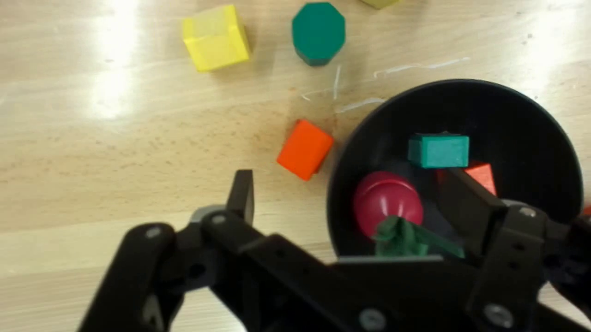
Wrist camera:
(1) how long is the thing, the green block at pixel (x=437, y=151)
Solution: 1.8 in.
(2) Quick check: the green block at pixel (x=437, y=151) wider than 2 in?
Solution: No.
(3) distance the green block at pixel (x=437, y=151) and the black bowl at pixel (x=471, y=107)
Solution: 1.6 in.
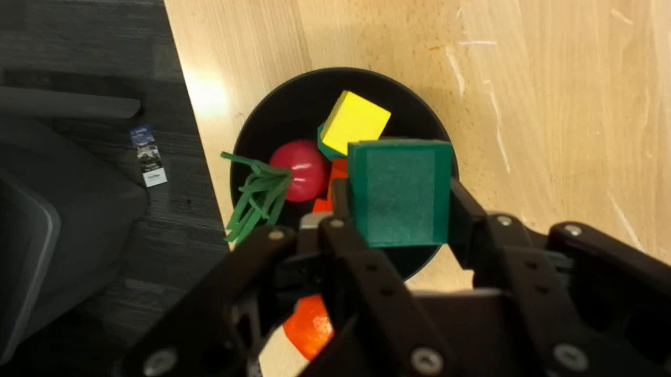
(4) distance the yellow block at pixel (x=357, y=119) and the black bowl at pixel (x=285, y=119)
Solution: 3.1 in.
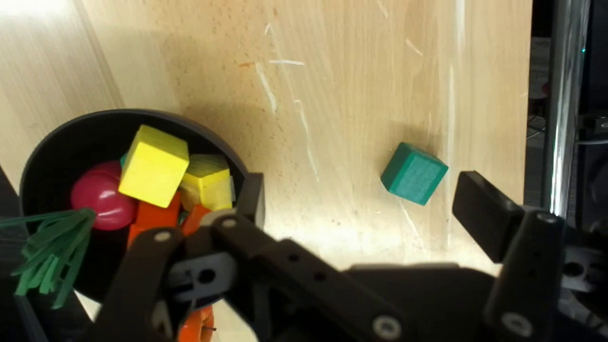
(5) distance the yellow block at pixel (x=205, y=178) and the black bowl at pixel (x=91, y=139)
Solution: 3.6 in.
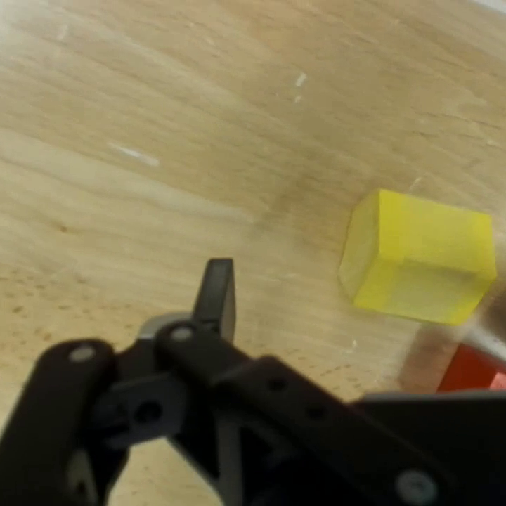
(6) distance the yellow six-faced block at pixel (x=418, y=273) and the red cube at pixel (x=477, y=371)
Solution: 2.2 in.
